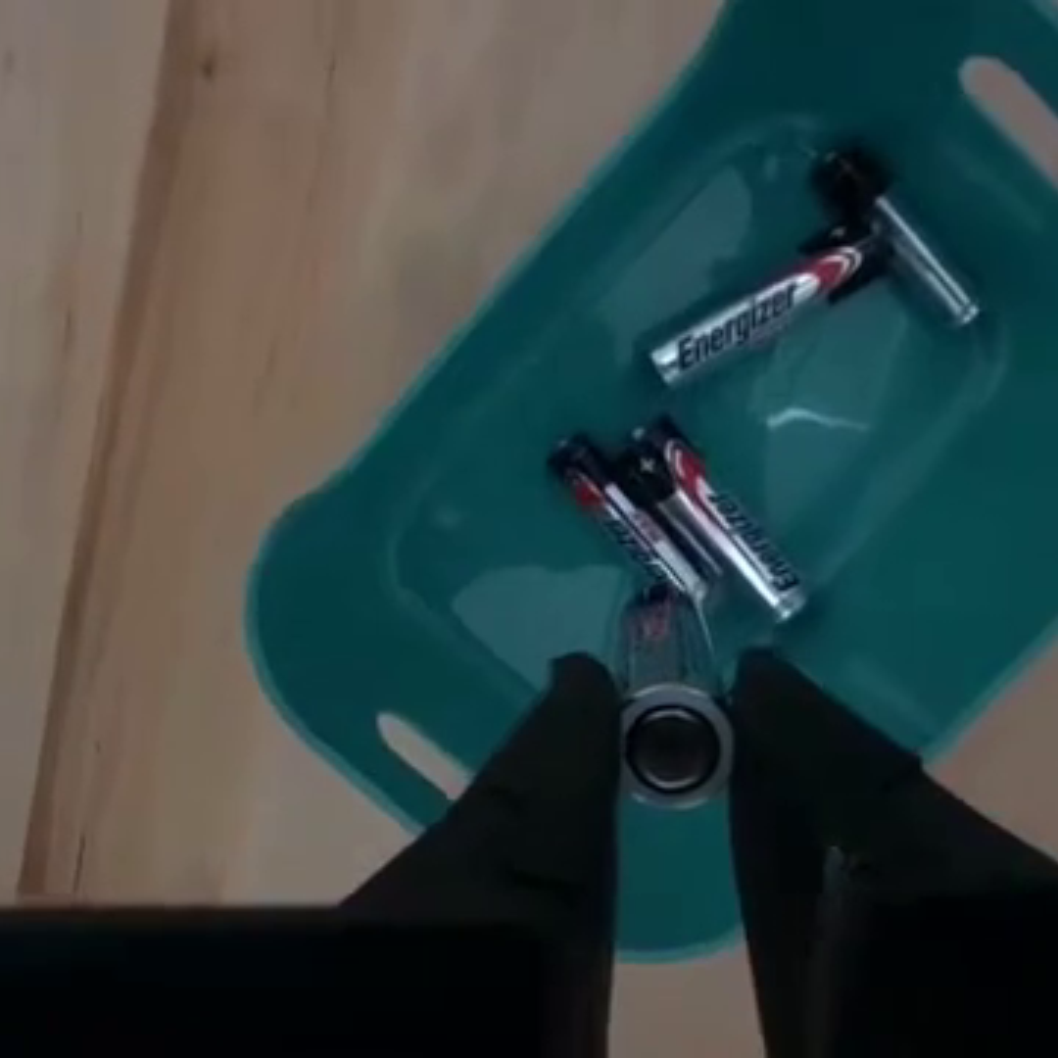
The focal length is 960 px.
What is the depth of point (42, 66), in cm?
18.7
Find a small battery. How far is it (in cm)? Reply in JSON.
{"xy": [695, 504], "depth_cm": 19.5}
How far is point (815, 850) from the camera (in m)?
0.063
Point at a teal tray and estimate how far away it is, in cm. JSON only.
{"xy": [962, 465], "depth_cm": 20.0}
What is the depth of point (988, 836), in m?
0.064
